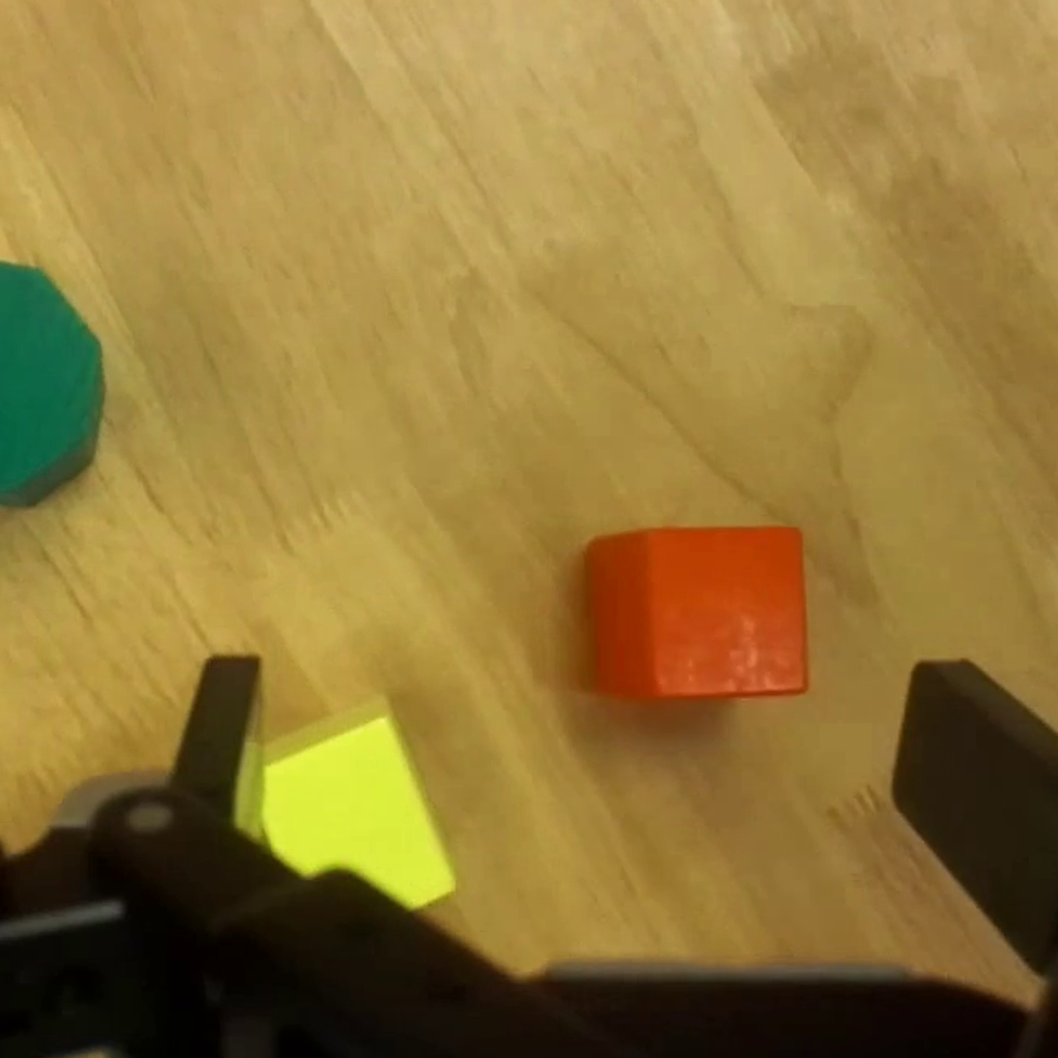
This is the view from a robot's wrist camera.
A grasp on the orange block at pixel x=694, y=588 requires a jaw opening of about 1.6 inches.
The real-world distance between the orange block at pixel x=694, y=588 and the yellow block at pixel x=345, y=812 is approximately 3.1 inches.
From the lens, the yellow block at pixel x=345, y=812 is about 8.3 inches away.
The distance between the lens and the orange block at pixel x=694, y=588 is 8.9 inches.
